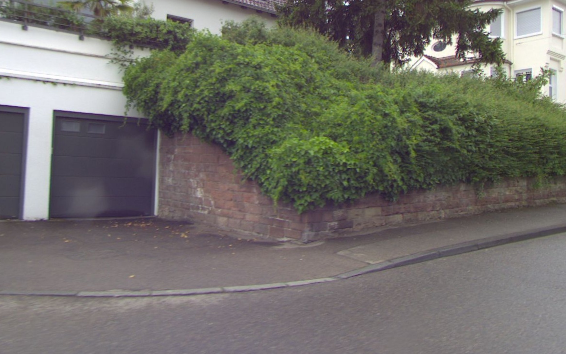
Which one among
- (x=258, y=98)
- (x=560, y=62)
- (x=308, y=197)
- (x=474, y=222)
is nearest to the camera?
(x=308, y=197)

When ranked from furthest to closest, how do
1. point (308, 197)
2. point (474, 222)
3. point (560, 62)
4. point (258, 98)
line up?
1. point (560, 62)
2. point (474, 222)
3. point (258, 98)
4. point (308, 197)

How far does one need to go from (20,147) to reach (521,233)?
9.90 metres

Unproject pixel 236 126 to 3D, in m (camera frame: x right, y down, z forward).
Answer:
(-0.84, -0.86, 8.36)

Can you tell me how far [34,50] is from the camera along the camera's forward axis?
9781 millimetres

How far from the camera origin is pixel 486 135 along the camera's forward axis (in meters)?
10.3

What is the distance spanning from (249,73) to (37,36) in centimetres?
523

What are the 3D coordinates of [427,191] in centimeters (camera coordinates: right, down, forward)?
(277, 25, 971)

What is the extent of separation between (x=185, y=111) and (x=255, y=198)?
2.06 metres

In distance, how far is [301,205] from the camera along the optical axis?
757 centimetres

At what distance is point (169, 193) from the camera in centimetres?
1110

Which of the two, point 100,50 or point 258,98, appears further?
point 100,50

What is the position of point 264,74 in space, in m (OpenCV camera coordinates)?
(-0.35, -1.81, 8.59)

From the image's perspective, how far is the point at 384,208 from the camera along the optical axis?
8.90 m

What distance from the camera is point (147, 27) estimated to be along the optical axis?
11.5 metres

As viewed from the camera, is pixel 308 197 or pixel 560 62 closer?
pixel 308 197

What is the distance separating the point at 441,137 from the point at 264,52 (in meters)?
3.64

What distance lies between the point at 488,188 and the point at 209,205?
6.21 meters

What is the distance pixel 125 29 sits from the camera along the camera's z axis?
11.1 metres

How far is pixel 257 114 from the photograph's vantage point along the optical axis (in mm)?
8322

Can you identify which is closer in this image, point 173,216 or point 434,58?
point 173,216

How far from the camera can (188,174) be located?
1040 centimetres

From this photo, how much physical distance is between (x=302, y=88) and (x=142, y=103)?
3782 mm
